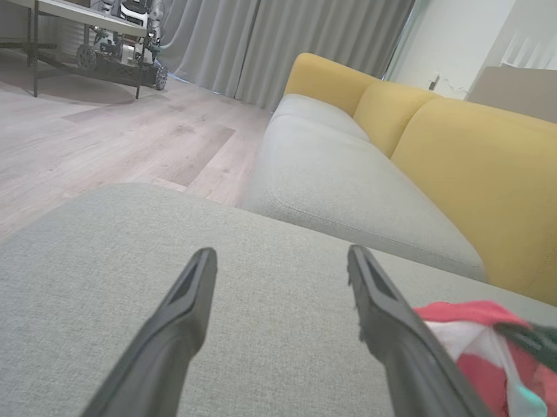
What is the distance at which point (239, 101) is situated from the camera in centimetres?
369.6

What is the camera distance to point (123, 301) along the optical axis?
0.903 feet

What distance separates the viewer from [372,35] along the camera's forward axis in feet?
11.530

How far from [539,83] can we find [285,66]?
274.5 cm

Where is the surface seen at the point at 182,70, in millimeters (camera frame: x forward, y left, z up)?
(3744, 1056, 1518)

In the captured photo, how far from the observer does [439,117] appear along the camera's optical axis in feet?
4.499

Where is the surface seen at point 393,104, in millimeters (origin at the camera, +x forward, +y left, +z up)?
(1946, -664, 602)

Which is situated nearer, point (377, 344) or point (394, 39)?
point (377, 344)

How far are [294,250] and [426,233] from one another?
0.442 meters

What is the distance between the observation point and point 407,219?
30.24 inches

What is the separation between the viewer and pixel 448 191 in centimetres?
109.6

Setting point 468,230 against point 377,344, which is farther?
point 468,230

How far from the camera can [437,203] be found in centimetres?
113.0

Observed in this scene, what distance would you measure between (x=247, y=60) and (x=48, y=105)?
238.7 cm

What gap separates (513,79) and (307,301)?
170.1cm

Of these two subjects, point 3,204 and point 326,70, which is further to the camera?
point 326,70

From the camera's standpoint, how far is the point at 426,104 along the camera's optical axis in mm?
1567

